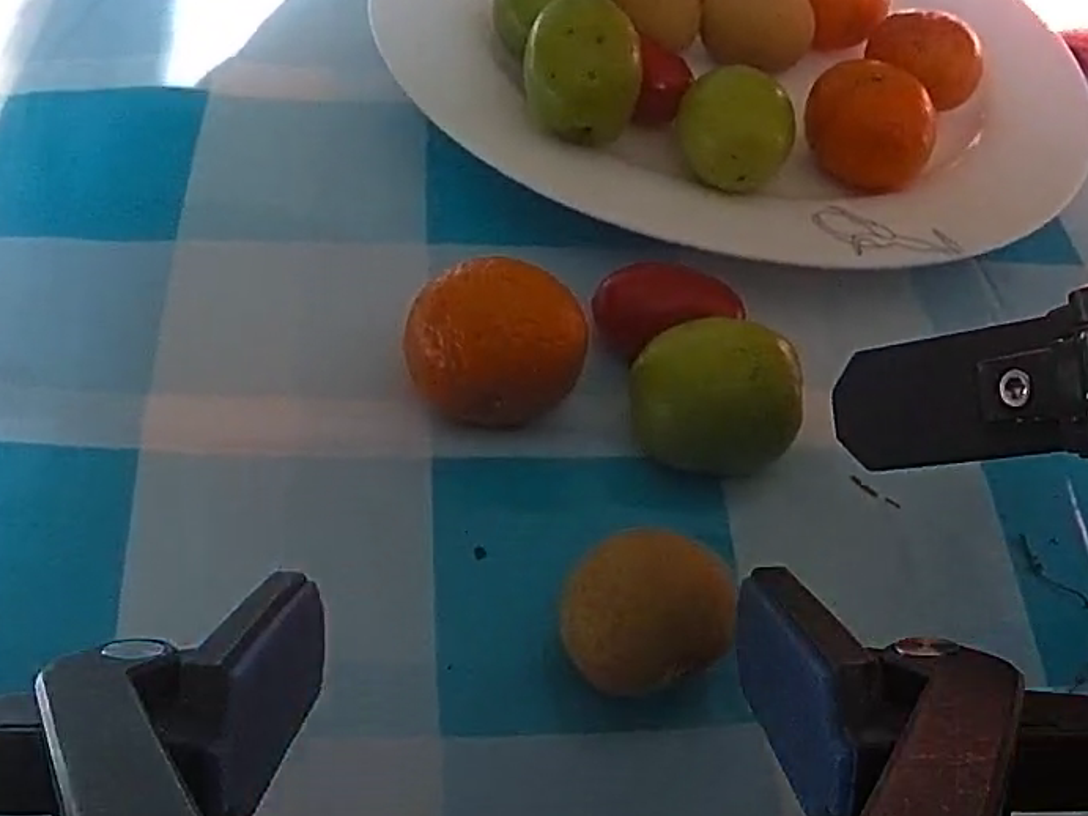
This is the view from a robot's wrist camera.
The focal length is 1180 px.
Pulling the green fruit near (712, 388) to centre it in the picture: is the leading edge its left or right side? Left
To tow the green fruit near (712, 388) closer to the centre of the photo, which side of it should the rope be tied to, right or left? Left
